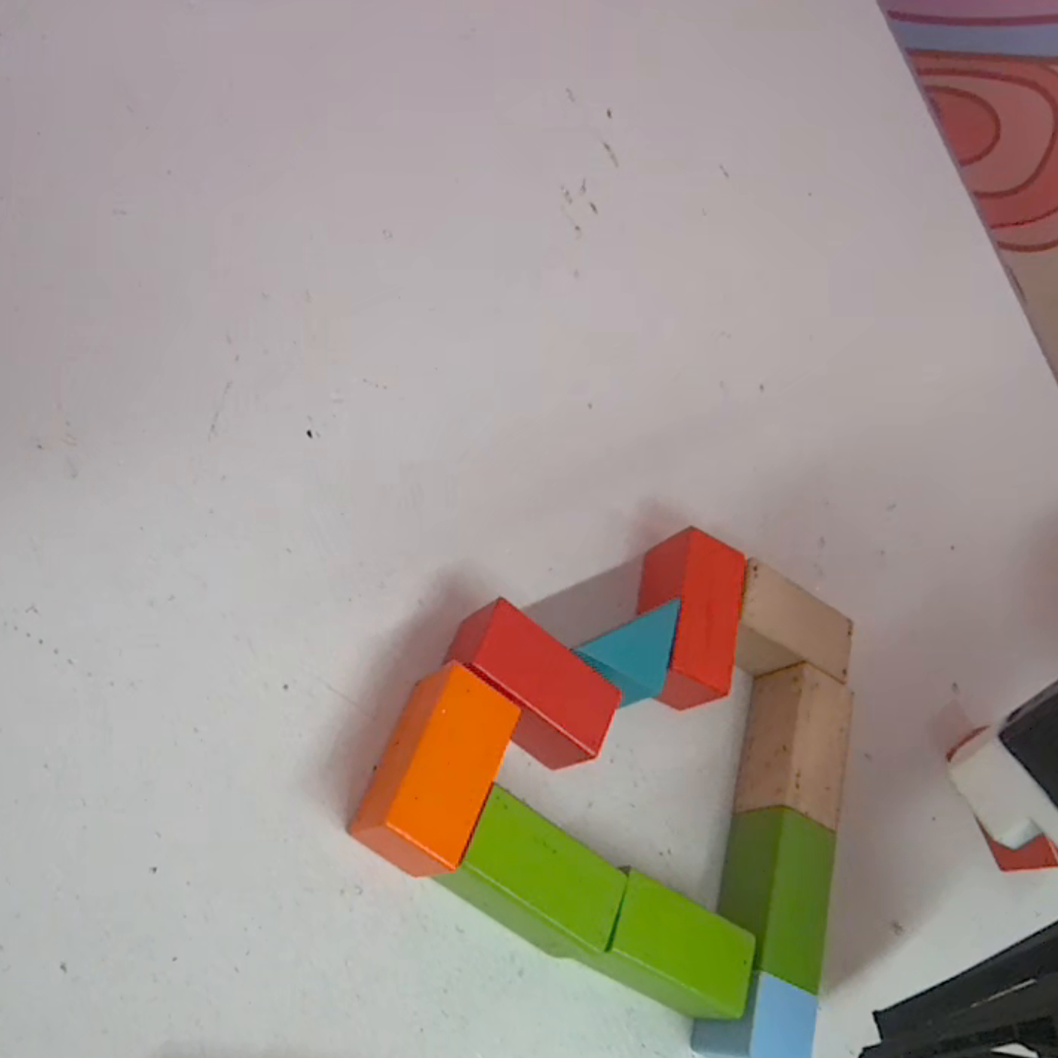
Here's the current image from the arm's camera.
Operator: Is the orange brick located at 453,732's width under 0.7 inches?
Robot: Nope
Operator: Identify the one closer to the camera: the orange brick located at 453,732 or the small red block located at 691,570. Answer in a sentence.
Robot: When the orange brick located at 453,732 and the small red block located at 691,570 are compared by distance to the camera, the closer is the orange brick.
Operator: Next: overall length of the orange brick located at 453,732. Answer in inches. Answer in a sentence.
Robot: Tip to tip, the orange brick located at 453,732 measures about 2.5 inches.
